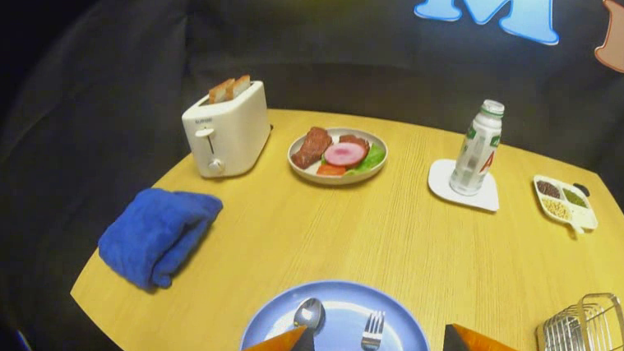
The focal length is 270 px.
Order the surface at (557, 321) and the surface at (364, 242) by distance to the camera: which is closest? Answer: surface at (557, 321)
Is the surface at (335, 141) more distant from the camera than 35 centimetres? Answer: yes
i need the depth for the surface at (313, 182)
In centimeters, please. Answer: 52.5
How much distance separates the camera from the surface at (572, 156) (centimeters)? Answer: 48.7
